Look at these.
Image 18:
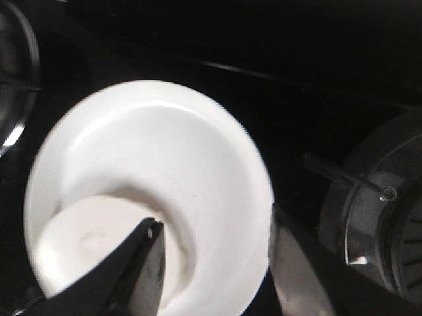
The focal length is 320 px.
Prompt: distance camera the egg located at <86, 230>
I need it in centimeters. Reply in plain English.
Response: By my estimate, the egg located at <86, 230> is 25.0 cm from the camera.

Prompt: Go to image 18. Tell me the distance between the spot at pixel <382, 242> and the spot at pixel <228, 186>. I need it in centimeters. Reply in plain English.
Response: Straight-line distance, the spot at pixel <382, 242> to the spot at pixel <228, 186>: 9.8 cm.

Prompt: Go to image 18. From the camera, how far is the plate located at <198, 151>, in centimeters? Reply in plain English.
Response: The distance from the camera to the plate located at <198, 151> is 23.1 cm.

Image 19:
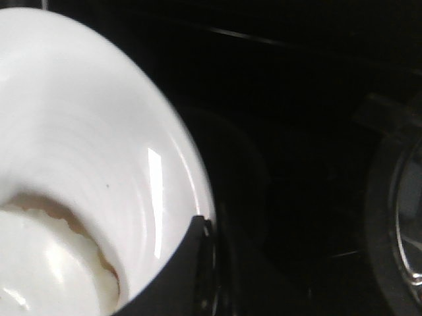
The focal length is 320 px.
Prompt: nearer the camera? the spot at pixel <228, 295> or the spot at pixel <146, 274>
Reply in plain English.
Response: Checking the spot at pixel <228, 295> against the spot at pixel <146, 274>, the one with less depth is the spot at pixel <228, 295>.

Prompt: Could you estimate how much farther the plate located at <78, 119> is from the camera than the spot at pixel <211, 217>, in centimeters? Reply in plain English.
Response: The difference in camera distance, the plate located at <78, 119> minus the spot at pixel <211, 217>, is 3.0 cm.

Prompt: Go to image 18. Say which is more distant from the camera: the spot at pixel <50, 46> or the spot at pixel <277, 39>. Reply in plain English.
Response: For the spot at pixel <50, 46> versus the spot at pixel <277, 39>, the deeper object is the spot at pixel <50, 46>.

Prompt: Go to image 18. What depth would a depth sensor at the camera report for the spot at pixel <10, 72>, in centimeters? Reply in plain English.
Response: The spot at pixel <10, 72> appears at a camera distance of 27.8 cm.

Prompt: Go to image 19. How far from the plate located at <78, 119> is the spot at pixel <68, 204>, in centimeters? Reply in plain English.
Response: The real-world distance between the spot at pixel <68, 204> and the plate located at <78, 119> is approximately 3.8 cm.

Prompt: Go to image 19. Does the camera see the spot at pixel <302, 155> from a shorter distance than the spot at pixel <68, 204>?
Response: No

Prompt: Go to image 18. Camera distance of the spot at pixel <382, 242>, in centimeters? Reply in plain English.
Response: From where the picture was taken, the spot at pixel <382, 242> is about 19.1 cm away.

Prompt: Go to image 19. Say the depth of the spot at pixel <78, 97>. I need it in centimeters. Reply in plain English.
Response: The camera sees the spot at pixel <78, 97> at a depth of 13.7 cm.

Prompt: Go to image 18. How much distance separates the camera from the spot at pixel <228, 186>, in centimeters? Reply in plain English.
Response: The spot at pixel <228, 186> sits 22.2 cm from the camera.

